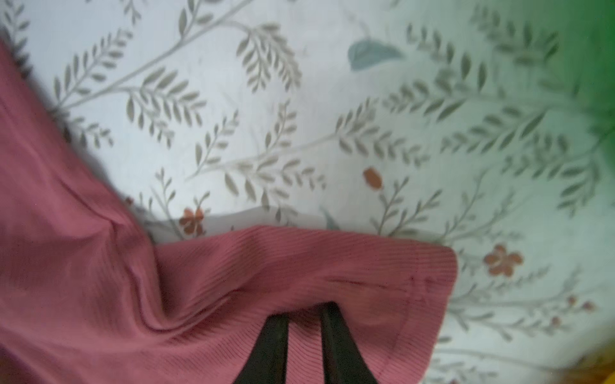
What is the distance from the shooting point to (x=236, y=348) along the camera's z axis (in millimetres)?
100

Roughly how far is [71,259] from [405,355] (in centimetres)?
16.3

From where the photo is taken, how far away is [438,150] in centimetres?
9.1

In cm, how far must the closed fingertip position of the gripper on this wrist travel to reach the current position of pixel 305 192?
4.9

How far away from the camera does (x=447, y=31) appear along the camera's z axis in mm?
87

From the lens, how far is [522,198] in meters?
0.089

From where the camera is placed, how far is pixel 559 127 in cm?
8.6

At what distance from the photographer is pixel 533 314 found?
0.093 m

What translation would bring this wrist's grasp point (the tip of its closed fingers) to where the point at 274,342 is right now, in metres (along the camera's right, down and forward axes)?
(-0.011, -0.004, -0.025)

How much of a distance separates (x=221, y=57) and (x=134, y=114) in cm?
4.9

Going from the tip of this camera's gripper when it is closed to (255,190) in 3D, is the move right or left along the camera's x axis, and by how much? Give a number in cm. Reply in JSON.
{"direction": "left", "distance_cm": 2.3}

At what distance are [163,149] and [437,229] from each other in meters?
0.129

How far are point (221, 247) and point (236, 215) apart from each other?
0.015 m

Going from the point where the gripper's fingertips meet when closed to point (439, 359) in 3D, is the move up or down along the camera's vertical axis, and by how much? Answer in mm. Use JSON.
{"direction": "down", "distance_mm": 22}

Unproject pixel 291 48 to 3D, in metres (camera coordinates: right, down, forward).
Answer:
(-0.006, -0.056, 0.093)

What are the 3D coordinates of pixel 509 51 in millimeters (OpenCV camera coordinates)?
(82, -51, 85)

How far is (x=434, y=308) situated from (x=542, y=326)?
0.046 meters

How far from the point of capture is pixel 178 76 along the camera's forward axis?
0.321 feet

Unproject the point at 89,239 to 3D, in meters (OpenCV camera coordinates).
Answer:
(-0.107, 0.024, 0.106)

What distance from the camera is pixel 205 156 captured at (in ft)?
0.328

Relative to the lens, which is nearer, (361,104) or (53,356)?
(361,104)

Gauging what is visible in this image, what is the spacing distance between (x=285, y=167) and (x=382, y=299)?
7.0cm

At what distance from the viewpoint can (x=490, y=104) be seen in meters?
0.087
